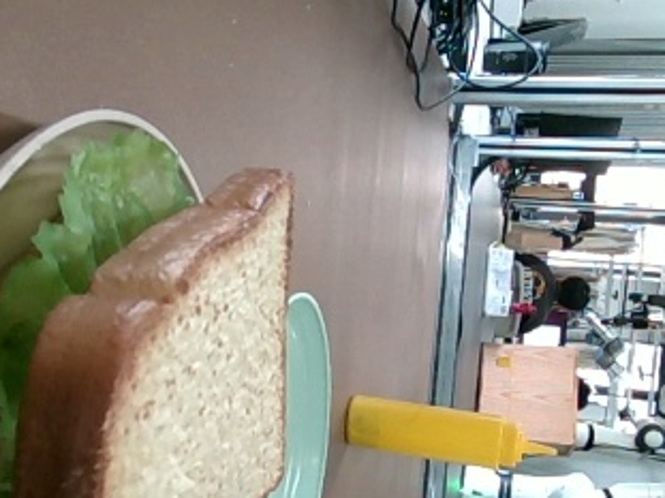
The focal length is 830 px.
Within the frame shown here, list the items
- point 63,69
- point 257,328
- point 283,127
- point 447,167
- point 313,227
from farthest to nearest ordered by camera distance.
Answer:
1. point 447,167
2. point 313,227
3. point 283,127
4. point 63,69
5. point 257,328

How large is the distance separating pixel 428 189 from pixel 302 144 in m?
0.712

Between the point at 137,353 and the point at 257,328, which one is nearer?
the point at 137,353

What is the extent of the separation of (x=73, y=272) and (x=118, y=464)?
0.065m

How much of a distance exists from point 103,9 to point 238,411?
0.493 feet

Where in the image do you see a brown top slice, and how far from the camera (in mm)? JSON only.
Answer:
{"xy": [155, 441], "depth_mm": 178}

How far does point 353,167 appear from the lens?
2.379 feet

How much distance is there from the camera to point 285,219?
25.7cm

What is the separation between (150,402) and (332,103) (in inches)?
18.81

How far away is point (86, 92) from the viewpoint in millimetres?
276

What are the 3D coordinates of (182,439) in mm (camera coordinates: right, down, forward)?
(-36, 45, 193)

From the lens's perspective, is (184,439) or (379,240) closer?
(184,439)

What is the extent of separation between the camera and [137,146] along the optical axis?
254mm

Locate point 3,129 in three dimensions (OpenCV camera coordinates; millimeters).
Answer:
(-96, -35, 232)

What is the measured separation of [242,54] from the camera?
1.402ft

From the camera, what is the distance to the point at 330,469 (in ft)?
2.357

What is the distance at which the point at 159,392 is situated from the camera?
17.7 cm

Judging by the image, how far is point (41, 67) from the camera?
249 millimetres
